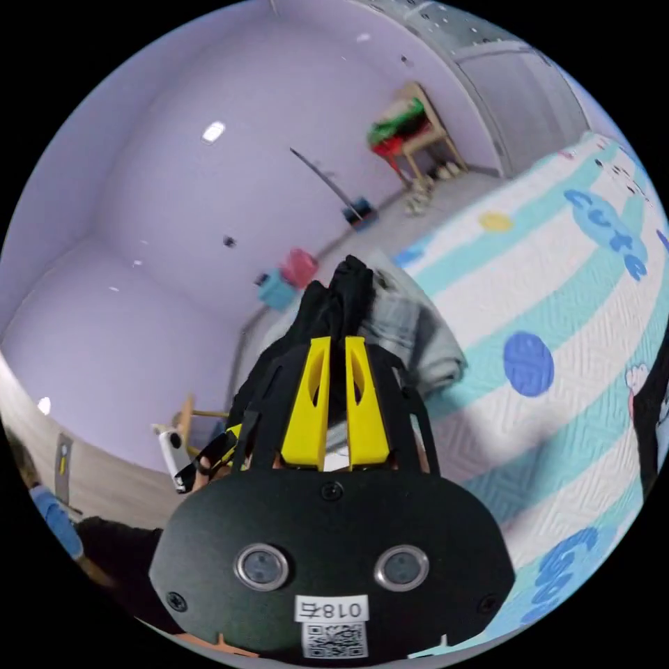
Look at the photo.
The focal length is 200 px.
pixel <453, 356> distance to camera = 5.2 inches
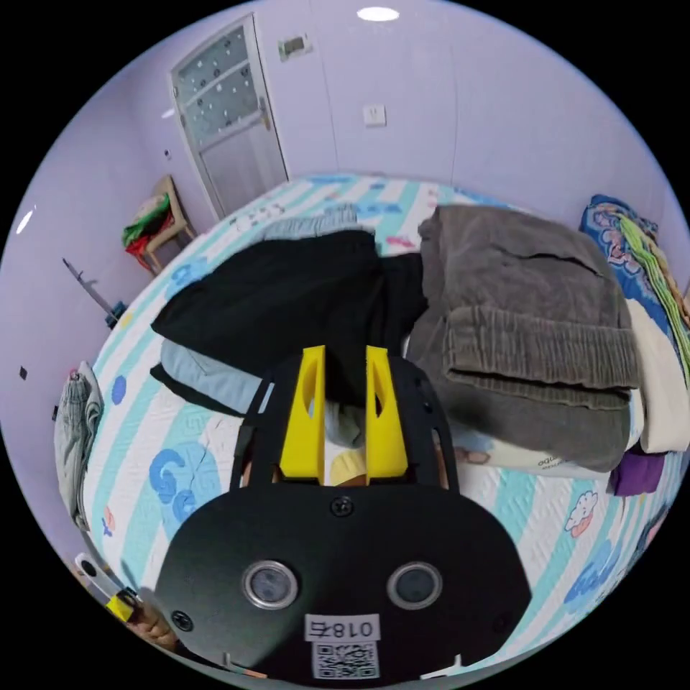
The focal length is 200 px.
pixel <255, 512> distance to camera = 1.6 inches
